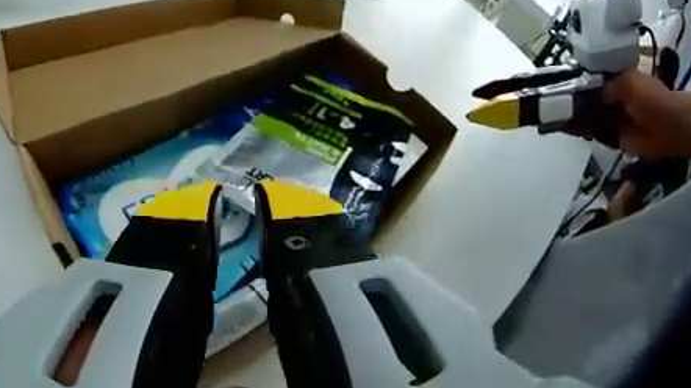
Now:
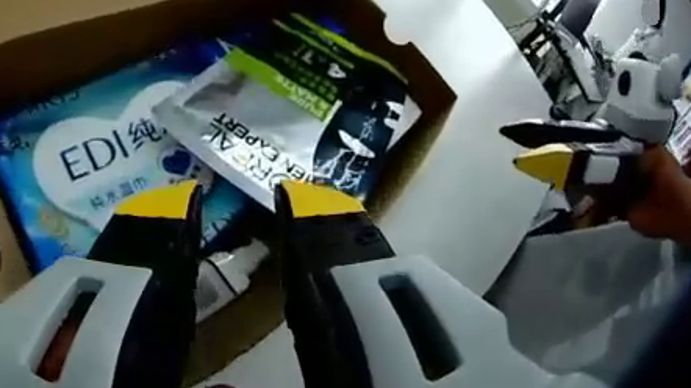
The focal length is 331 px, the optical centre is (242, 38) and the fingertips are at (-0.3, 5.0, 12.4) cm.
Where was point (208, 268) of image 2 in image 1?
[251, 293]
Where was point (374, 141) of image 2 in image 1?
[381, 177]
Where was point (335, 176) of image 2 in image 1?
[348, 208]
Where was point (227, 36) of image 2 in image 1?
[252, 104]
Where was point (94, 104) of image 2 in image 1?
[147, 167]
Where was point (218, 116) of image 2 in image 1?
[249, 170]
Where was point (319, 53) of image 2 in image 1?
[331, 109]
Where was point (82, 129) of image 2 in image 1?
[138, 188]
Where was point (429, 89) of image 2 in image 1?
[431, 127]
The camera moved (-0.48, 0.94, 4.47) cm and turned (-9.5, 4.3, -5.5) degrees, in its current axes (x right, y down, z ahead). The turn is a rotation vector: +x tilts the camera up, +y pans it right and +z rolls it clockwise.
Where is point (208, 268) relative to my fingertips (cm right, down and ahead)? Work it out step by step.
Same point in image 1: (251, 293)
Lens distortion: too large to triangulate
Depth ≈ 14.3 cm
Right of the camera ≈ -1.8 cm
Down from the camera ≈ 12.1 cm
Offset = (right, down, depth) − fingertips = (-1.8, 12.1, 14.3) − (-0.3, 5.0, 12.4) = (-1.5, 7.1, 1.9) cm
If I closed now, would that point be between the fingertips? no
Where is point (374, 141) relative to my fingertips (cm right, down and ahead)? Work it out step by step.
Same point in image 1: (381, 177)
Lens distortion: too large to triangulate
Depth ≈ 18.3 cm
Right of the camera ≈ 8.0 cm
Down from the camera ≈ 6.2 cm
Offset = (right, down, depth) − fingertips = (8.0, 6.2, 18.3) − (-0.3, 5.0, 12.4) = (8.3, 1.2, 5.9) cm
If I closed now, would that point be between the fingertips? no
